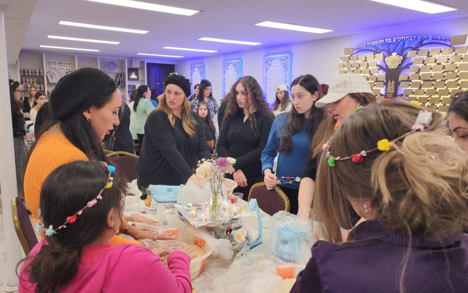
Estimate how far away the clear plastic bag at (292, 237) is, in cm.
143.5
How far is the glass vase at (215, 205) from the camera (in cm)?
167.2
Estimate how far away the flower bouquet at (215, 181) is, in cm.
168.5
